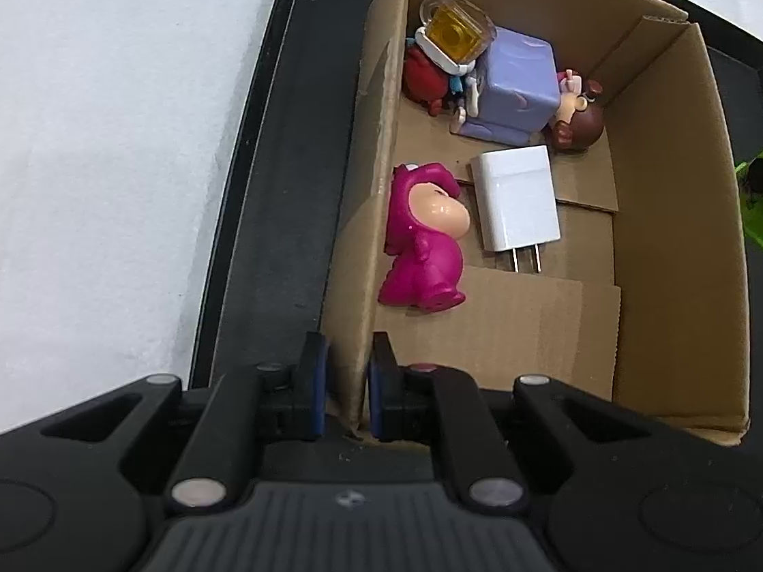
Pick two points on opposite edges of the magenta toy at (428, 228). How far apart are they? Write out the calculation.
Physical size ≈ 6.5 cm
Endpoints: (420, 309), (436, 163)
Size in the image = sqrt((436 - 420)^2 + (309 - 163)^2) = 147 px
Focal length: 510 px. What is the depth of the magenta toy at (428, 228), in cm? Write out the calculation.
Distance = focal length * physical size / size in the image = 510 * 6.5 / 147 = 22.6 cm
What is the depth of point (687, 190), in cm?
20.2
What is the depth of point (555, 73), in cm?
23.2
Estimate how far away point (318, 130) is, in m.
0.264
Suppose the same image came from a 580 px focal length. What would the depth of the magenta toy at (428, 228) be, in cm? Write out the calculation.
Distance = focal length * physical size / size in the image = 580 * 6.5 / 147 = 25.6 cm
